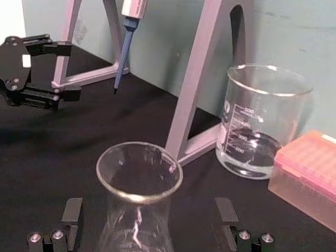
### distance from the flask at (135, 223) to point (157, 14)?
around 469 millimetres

### Compute the norm of the vector from point (334, 44) to point (291, 201).
around 185 millimetres

### Give me the depth of the flask at (135, 223).
around 169 millimetres

### Which of point (157, 14) or point (44, 182) is the shorter distance from the camera?
point (44, 182)

### How far away does point (289, 7) sit from the point where this was shot?
around 405 millimetres

### What depth would a depth sensor at the camera report for point (281, 223)?
around 352 millimetres

### For this image, determine the depth of point (212, 194).
around 378 millimetres

### Checking: how far is point (334, 44) from my camera right now?
around 384 millimetres

